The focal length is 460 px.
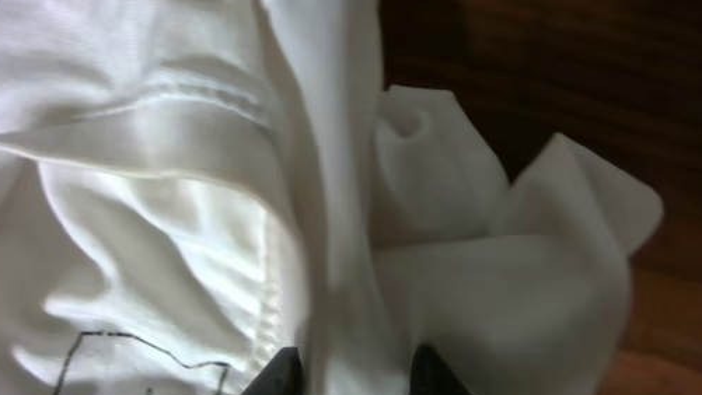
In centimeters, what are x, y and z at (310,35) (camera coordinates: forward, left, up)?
(10.0, 0.9, 3.5)

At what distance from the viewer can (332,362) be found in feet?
0.329

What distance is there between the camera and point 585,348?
10.2 centimetres

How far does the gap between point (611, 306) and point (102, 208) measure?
124mm

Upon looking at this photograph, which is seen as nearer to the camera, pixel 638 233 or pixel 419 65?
pixel 638 233

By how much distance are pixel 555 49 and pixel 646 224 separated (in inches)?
2.12

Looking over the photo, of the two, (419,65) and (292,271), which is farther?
(419,65)

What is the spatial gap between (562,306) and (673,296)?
5.4 centimetres

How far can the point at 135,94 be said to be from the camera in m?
0.105

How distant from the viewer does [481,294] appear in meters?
0.104

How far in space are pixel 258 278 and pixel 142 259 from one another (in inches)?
1.20

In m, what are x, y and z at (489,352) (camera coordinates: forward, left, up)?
(0.101, -0.032, -0.035)

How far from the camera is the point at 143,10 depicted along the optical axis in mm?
104

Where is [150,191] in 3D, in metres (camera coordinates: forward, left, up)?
(0.111, 0.049, 0.001)

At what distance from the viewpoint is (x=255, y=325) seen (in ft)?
0.368

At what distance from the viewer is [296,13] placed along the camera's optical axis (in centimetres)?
10.0

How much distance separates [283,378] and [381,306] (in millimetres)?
33

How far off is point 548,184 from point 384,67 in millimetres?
59

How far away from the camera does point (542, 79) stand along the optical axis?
0.427 feet

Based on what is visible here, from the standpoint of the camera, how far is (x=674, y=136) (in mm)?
126

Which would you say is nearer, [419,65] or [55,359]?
[55,359]
